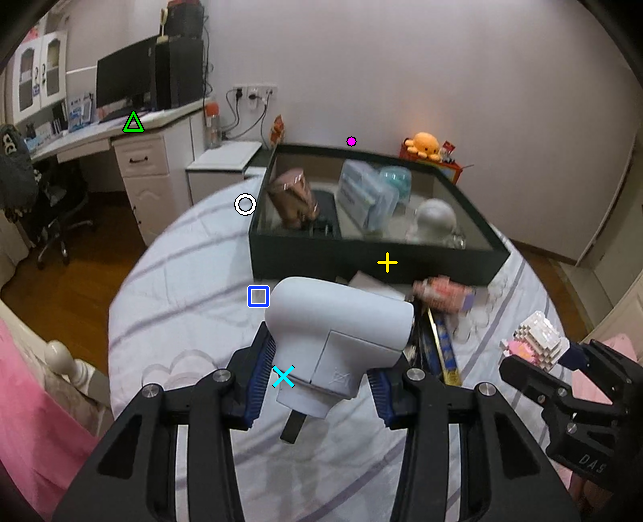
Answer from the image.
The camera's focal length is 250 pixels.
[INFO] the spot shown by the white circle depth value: 31 cm
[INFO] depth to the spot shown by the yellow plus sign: 22 cm
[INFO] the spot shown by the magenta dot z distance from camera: 128 cm
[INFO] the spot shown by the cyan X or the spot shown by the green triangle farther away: the spot shown by the green triangle
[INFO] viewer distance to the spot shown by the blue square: 21 cm
